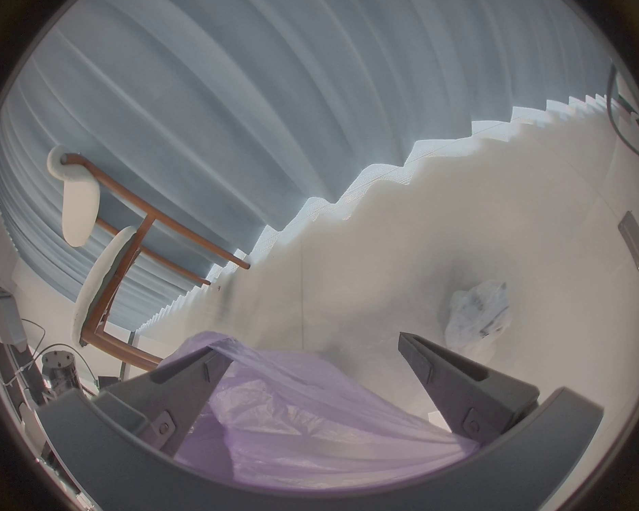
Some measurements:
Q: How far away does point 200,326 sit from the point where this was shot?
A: Somewhere near 68.6 cm.
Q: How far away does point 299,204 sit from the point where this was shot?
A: Somewhere near 61.2 cm.
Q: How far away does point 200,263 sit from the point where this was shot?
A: Somewhere near 76.3 cm.
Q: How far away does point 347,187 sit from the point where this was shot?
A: Somewhere near 53.0 cm.
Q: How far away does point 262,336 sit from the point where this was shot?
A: Somewhere near 47.0 cm.
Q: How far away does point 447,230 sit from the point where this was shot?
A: Somewhere near 32.1 cm.
